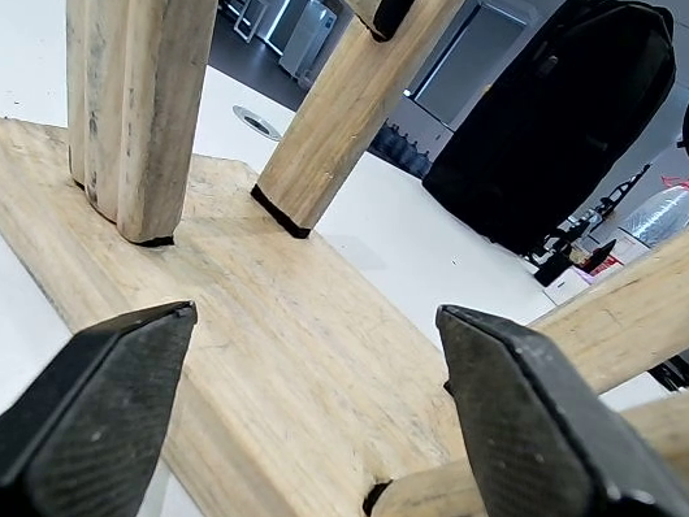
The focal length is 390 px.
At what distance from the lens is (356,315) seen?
203mm

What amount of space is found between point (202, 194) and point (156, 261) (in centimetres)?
7.8

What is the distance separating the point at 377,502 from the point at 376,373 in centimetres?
6.3

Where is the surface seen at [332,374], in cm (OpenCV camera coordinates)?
(-0.5, 4.5, 14.8)

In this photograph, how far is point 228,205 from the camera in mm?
220

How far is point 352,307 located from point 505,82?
684mm

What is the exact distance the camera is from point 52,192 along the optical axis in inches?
5.55

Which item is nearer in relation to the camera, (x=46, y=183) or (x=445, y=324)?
(x=445, y=324)

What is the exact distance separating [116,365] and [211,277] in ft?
0.322

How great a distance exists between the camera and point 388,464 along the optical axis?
127mm

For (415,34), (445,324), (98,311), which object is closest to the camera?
(445,324)

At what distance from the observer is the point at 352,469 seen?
11.5cm

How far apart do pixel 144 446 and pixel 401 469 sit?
0.091 meters

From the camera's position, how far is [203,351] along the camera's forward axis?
121 mm

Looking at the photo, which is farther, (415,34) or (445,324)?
(415,34)

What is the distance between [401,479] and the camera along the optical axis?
0.111 meters

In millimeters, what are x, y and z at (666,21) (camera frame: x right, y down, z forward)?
(503, -369, 669)

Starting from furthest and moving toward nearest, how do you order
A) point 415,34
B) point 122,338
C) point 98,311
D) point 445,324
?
point 415,34 → point 98,311 → point 445,324 → point 122,338

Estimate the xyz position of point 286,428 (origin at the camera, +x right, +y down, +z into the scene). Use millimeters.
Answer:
(-18, 52, 115)

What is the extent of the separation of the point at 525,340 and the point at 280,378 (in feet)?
0.286

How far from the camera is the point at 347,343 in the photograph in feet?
0.571

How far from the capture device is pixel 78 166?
15.1cm

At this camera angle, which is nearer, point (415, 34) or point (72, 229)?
point (72, 229)
